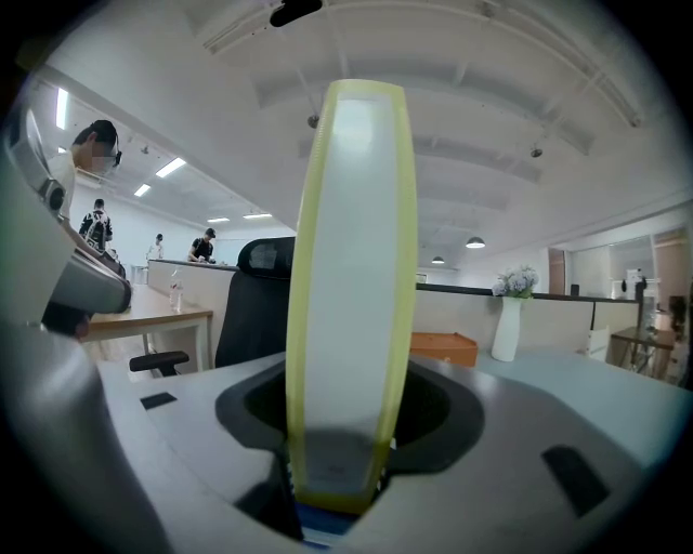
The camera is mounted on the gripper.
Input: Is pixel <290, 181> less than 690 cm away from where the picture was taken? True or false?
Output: True.
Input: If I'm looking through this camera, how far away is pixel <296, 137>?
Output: 2.60 m.
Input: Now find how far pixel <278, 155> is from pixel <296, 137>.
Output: 0.50 m.
